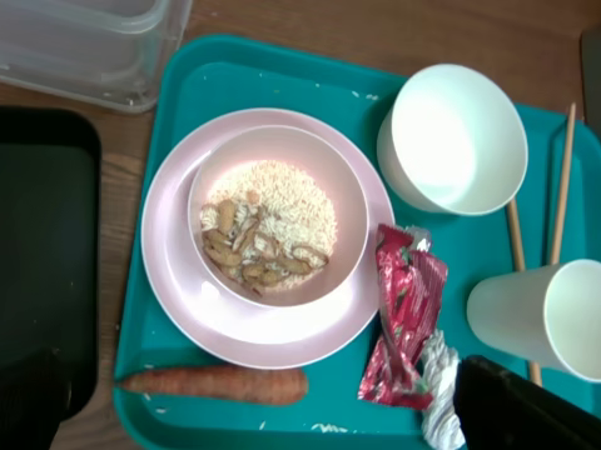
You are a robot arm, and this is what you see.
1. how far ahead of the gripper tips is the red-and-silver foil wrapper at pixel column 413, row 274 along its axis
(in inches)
6.6 inches
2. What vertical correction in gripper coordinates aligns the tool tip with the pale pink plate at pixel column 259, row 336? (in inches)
down 4.9 inches
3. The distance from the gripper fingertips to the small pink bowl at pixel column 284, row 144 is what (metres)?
0.224 metres
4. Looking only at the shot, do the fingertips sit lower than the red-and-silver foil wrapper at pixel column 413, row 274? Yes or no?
yes
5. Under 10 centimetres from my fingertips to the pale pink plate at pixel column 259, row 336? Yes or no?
no
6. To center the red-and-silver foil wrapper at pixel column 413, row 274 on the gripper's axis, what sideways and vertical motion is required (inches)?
right 4.1 inches; down 3.2 inches
